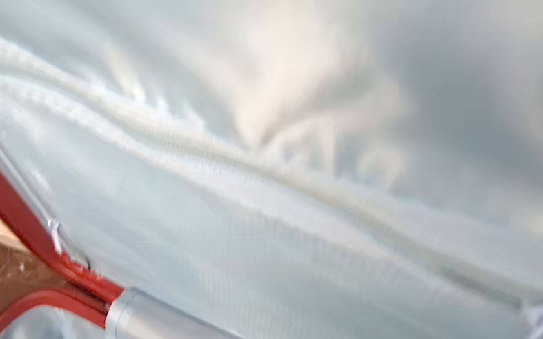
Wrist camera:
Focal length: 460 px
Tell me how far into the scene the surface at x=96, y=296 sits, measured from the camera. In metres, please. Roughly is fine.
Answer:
0.39
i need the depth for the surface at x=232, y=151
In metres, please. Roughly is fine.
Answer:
0.16
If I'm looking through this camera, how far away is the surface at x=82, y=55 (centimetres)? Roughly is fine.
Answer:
16
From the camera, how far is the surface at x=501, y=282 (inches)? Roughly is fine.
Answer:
6
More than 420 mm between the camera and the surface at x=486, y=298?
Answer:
no
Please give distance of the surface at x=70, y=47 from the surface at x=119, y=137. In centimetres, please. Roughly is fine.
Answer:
4
